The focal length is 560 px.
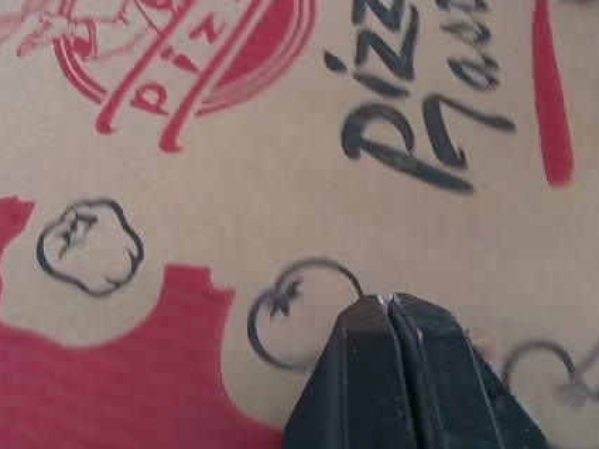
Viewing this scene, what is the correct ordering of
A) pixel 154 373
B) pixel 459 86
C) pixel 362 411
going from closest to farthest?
pixel 362 411, pixel 154 373, pixel 459 86

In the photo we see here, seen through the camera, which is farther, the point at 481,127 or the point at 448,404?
the point at 481,127

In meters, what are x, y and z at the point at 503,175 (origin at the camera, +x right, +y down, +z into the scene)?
(0.043, -0.010, 0.115)

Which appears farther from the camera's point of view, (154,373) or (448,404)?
(154,373)

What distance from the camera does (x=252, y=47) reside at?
0.458 ft

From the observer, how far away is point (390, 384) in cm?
6.7

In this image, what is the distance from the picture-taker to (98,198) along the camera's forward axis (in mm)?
123

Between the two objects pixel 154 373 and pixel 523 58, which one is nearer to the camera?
pixel 154 373

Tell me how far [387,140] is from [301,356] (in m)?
0.051

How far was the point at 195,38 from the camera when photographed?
143 mm

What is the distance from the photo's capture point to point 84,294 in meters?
0.112

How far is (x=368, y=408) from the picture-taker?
0.063 metres

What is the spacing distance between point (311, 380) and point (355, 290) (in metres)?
0.030

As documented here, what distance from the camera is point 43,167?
12.8cm

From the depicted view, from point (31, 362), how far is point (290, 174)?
62 mm

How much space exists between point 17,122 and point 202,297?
0.065 metres

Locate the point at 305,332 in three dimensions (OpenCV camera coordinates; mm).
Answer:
(1, 20, 103)

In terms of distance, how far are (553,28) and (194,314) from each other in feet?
0.349

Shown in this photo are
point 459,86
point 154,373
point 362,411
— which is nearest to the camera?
point 362,411

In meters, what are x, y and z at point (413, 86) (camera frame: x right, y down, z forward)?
(0.026, -0.031, 0.129)

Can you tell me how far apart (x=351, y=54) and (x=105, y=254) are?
0.072 metres

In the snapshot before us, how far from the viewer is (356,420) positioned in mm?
61

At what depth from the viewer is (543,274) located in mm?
102
